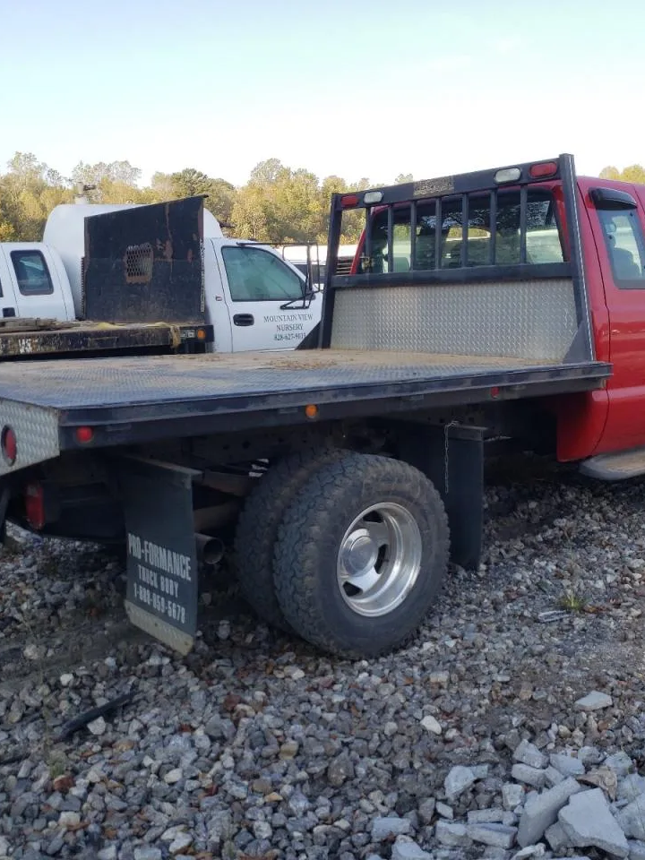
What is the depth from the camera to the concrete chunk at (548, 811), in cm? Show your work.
Edge pixels: (574, 778), (519, 846)
Actual span parallel to the image plane ≈ 25.5 cm
Span in pixels = √((574 − 519)² + (846 − 778)²) = 87 px
Focal length ≈ 920 px
Distance = focal length × actual span ÷ span in pixels = 920 × 25.5 ÷ 87 = 269.7 cm
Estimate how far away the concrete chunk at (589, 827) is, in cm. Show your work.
Edge pixels: (586, 790), (623, 858)
Actual span parallel to the image plane ≈ 21.9 cm
Span in pixels = √((623 − 586)² + (858 − 790)²) = 77 px
Distance = focal length × actual span ÷ span in pixels = 920 × 21.9 ÷ 77 = 261.7 cm
